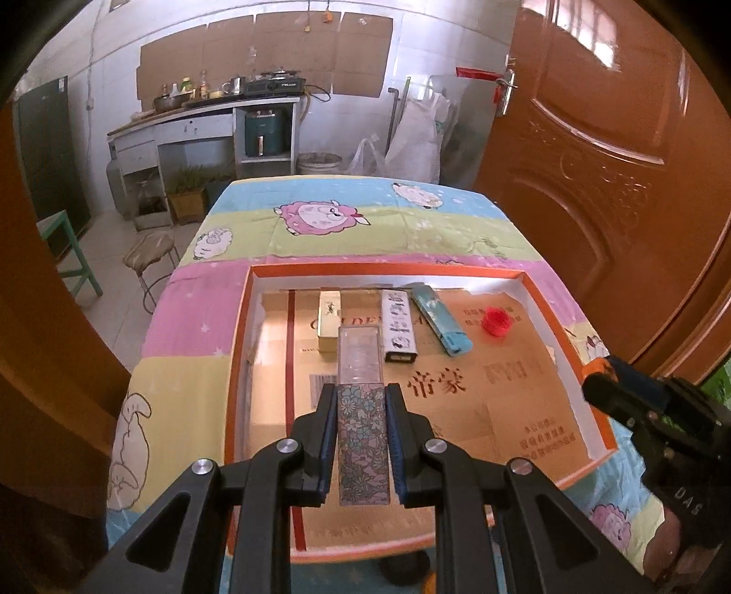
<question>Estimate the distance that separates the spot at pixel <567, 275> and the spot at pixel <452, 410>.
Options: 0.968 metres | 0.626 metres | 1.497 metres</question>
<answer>0.626 metres</answer>
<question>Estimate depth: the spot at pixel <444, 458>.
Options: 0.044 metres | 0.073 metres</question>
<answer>0.073 metres</answer>
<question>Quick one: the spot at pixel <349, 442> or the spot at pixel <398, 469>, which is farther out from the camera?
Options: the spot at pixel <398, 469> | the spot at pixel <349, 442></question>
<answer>the spot at pixel <349, 442></answer>
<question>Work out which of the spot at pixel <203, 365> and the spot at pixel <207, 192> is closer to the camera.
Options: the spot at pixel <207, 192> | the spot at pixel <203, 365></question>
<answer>the spot at pixel <203, 365></answer>
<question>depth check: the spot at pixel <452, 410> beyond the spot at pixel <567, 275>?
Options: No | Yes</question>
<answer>No</answer>
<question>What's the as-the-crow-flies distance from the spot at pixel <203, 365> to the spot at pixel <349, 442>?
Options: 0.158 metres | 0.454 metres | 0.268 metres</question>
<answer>0.158 metres</answer>
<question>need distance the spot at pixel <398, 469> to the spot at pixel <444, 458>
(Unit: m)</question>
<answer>0.015 metres</answer>
